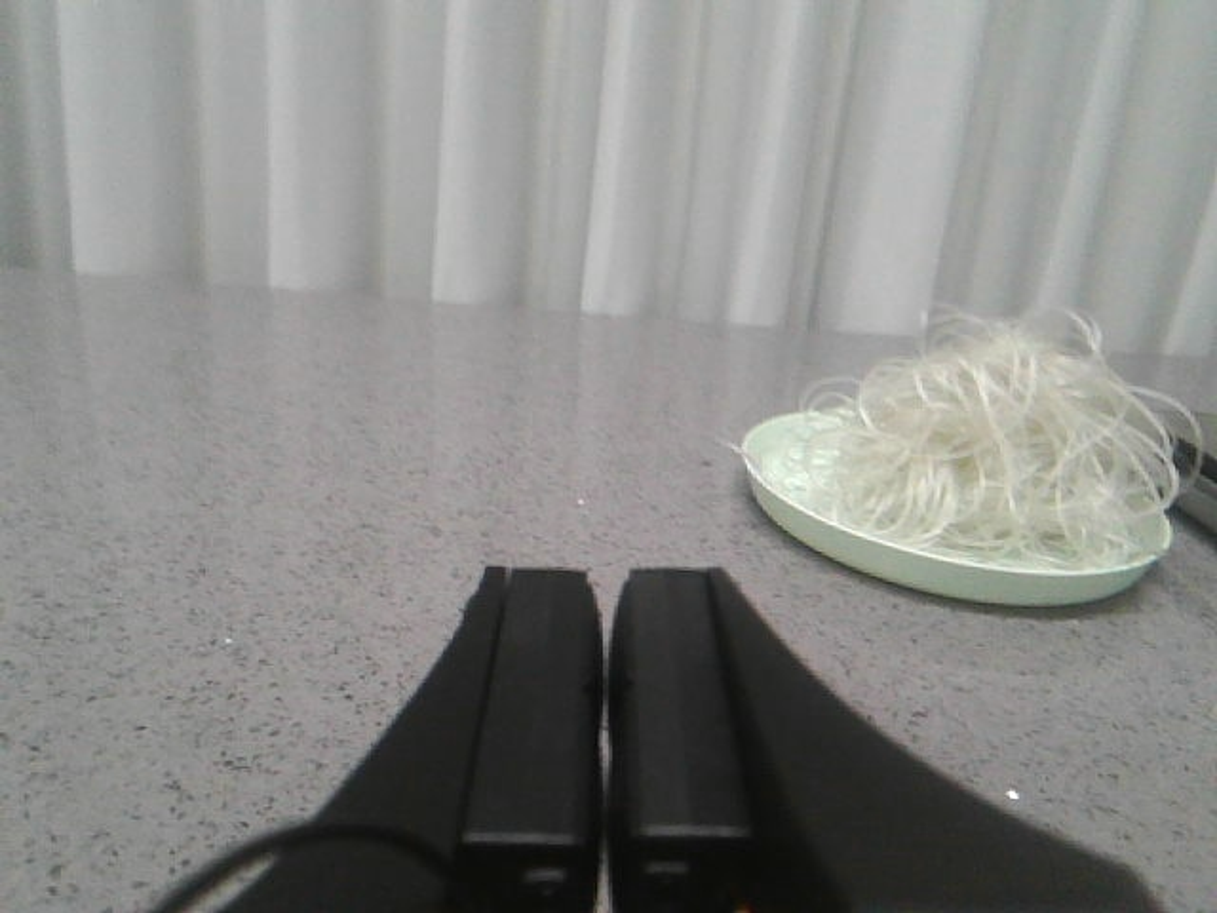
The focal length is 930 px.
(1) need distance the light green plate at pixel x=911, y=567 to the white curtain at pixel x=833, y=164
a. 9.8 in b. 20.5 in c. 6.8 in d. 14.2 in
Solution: b
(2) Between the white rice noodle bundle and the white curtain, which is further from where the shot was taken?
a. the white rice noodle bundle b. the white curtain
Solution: b
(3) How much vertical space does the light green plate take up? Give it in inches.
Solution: 0.7 in.
